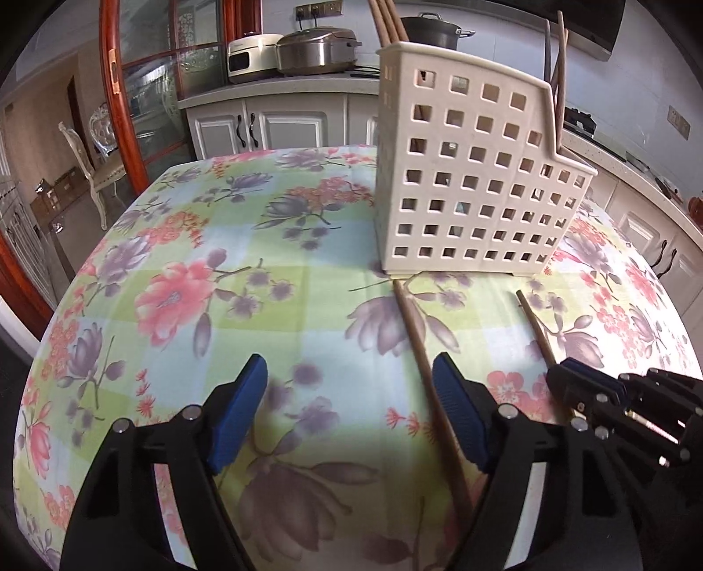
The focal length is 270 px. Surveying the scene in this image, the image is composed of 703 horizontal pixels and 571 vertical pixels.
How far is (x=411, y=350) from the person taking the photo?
0.151 m

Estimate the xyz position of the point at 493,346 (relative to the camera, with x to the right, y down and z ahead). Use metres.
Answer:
(0.090, 0.036, 0.152)

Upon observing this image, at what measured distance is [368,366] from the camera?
0.145 m

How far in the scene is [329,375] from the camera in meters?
0.141

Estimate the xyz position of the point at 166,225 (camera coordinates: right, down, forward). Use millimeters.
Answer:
(-203, -71, 244)

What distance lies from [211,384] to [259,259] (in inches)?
4.10

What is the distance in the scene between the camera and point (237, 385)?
8.8cm

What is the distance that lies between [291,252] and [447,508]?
0.199 metres

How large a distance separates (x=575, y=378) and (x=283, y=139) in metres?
0.904

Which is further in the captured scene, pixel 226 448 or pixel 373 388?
pixel 373 388

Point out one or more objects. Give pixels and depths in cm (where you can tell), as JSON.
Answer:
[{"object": "chair", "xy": [110, 173]}, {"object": "cream perforated basket", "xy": [475, 185], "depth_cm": 13.4}, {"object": "kitchen counter", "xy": [273, 88], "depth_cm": 61.5}]

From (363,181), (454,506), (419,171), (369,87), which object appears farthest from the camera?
(369,87)

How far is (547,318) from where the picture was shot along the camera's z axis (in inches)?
6.51

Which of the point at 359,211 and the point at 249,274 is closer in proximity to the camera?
the point at 249,274

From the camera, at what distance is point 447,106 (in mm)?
101

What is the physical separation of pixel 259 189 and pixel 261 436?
0.844 ft

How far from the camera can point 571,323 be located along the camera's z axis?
0.161 m

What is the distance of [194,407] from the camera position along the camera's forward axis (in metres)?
0.072
